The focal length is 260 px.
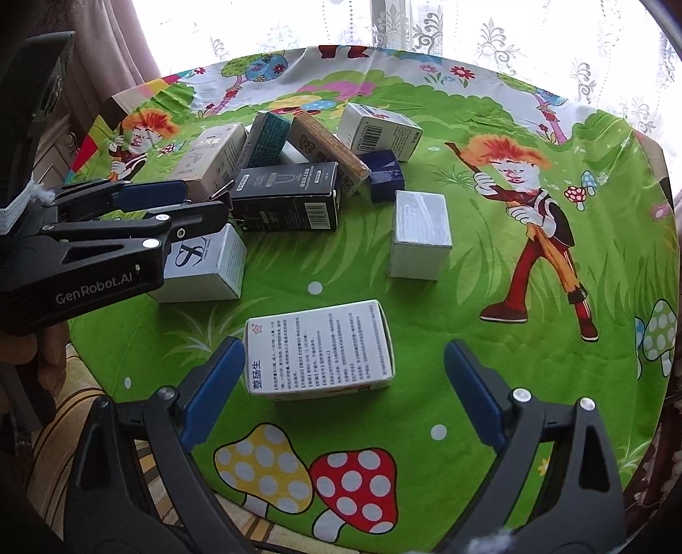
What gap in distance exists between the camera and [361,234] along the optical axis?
0.655ft

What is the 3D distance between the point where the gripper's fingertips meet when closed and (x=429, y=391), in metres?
0.06

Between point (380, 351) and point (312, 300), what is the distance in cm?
7.3

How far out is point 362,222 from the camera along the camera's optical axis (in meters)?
0.20

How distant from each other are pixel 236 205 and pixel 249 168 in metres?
0.04

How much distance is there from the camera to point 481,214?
0.20 meters

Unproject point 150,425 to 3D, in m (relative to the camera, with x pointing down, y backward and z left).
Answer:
(0.046, -0.049, 0.056)

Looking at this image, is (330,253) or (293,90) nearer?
(330,253)

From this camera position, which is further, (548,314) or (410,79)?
(410,79)

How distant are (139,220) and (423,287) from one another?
0.557 ft

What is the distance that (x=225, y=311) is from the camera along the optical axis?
17.2cm

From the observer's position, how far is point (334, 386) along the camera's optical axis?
104 millimetres

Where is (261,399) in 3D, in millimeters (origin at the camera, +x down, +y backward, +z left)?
(82, -138, 51)

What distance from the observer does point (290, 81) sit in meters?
0.42

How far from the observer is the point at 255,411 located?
5.28 inches

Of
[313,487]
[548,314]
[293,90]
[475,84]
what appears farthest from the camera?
[293,90]

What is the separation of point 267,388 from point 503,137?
1.220ft

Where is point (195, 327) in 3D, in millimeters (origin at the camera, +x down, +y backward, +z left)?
(47, -166, 110)

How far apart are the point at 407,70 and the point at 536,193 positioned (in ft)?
1.03

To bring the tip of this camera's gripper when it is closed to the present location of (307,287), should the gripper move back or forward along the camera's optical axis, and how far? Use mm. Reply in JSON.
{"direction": "forward", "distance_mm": 49}

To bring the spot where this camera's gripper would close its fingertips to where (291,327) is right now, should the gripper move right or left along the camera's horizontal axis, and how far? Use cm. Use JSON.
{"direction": "left", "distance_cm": 2.7}

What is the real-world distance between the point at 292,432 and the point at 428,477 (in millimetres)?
83

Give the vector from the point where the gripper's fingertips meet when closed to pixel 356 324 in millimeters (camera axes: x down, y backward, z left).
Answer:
(-9, 10, -4)

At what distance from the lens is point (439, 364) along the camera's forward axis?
14.2cm

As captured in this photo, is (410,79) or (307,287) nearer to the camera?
(307,287)

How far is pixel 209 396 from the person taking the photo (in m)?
0.08

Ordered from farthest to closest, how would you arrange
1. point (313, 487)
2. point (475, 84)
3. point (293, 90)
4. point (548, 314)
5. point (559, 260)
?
point (293, 90)
point (475, 84)
point (559, 260)
point (548, 314)
point (313, 487)
